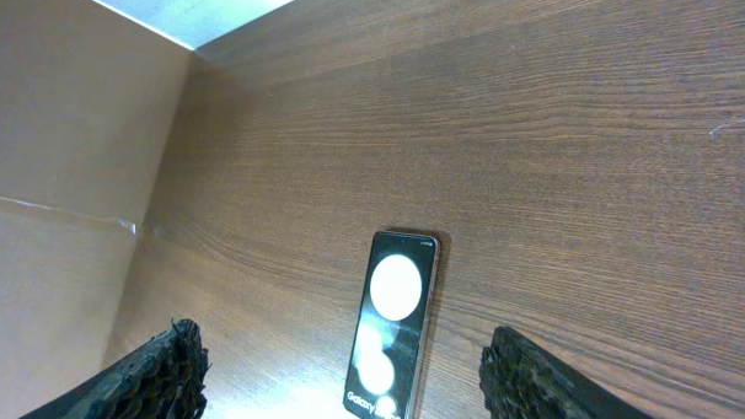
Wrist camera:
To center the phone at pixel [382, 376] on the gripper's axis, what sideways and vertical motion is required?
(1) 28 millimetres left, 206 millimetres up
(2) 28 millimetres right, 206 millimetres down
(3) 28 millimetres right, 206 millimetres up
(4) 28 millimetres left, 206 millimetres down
(2) 28 millimetres right, 206 millimetres down
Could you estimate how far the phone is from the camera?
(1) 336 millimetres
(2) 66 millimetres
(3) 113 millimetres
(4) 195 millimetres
(1) 336 millimetres
